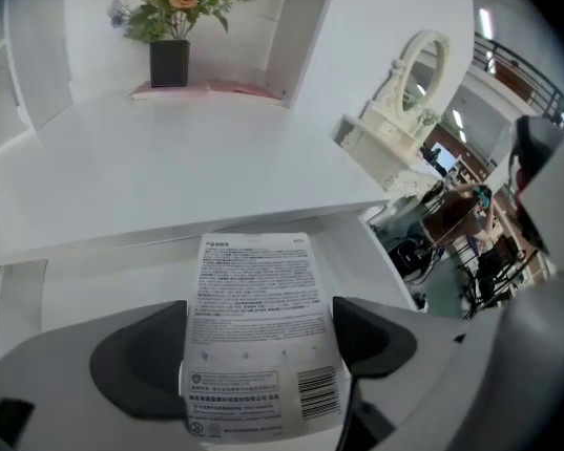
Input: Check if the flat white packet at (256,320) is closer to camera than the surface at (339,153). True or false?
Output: true
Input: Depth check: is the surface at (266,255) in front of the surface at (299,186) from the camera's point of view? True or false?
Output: true
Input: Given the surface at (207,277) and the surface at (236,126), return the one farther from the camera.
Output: surface at (236,126)
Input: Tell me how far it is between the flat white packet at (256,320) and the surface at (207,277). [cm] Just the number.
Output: 4.2
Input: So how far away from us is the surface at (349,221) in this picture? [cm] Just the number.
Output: 28.0
